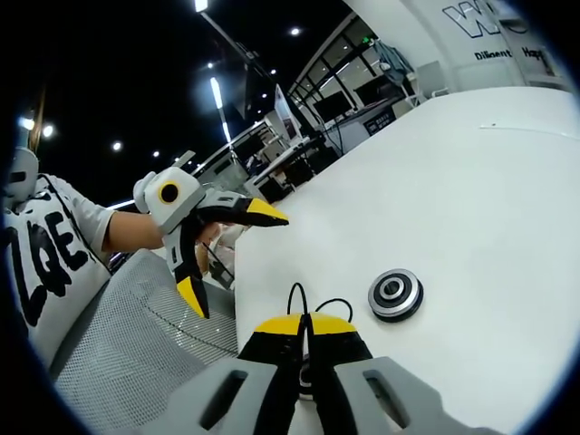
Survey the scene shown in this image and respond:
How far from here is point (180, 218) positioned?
213mm

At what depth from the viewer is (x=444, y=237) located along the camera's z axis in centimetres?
14.7

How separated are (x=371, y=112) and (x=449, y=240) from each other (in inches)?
80.53

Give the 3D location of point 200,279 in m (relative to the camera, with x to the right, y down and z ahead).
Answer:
(-0.104, 0.060, 0.178)

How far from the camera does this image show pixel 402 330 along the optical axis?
0.110 meters

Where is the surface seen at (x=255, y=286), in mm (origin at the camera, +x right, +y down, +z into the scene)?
(-71, 103, 293)

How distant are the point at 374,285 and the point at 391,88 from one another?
2.609 m

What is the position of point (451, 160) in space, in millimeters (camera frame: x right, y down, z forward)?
(245, -100, 225)

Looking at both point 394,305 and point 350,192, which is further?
point 350,192

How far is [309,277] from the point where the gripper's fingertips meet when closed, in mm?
109

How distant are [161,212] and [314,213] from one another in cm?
28.0

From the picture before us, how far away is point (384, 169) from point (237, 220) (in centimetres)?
29.8

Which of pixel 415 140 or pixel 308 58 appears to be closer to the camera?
pixel 415 140

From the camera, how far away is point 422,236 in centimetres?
16.8

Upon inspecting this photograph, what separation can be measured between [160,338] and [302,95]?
5389mm

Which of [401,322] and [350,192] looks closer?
[401,322]

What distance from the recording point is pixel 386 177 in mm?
323

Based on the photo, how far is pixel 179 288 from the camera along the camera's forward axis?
15.8 centimetres

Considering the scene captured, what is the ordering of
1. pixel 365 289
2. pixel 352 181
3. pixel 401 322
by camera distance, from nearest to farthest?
pixel 401 322
pixel 365 289
pixel 352 181

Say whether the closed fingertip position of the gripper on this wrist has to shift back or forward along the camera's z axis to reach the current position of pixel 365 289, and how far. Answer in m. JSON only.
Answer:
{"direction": "forward", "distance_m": 0.041}

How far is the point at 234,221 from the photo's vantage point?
22.5cm

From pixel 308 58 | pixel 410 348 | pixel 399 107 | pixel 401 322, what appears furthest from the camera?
pixel 308 58

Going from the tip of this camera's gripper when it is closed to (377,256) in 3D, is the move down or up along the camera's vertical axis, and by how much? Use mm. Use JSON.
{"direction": "up", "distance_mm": 26}

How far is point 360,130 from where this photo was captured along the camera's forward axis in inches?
71.58

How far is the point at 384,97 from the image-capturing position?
6.309ft

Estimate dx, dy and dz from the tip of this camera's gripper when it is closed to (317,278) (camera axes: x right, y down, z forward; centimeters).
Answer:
(1.8, 0.5, 9.7)

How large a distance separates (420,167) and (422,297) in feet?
0.811
